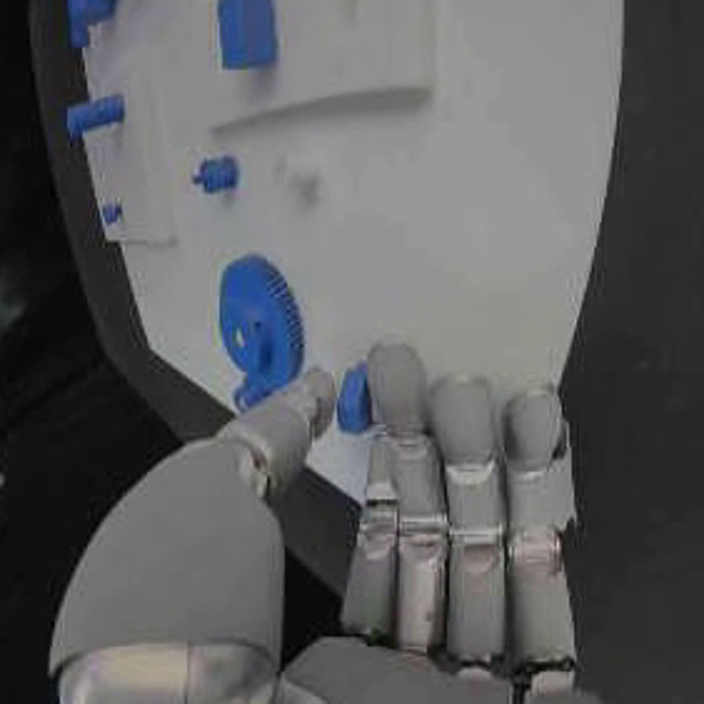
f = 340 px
Which of the point at (225,258) and the point at (495,265) is at the front, depth-wise? -> the point at (495,265)
From this vantage point, how far off is the point at (193,305)? Spell it out. -> two hundred forty-four millimetres
How far off is the point at (535,101) from whoever took this picture? Spell it out. -> seventy-eight millimetres
Is the point at (128,325) nearer to the camera than the point at (473,280), or the other way round? -> the point at (473,280)
The point at (580,185) — depth? Spell it out. -> seventy-eight millimetres
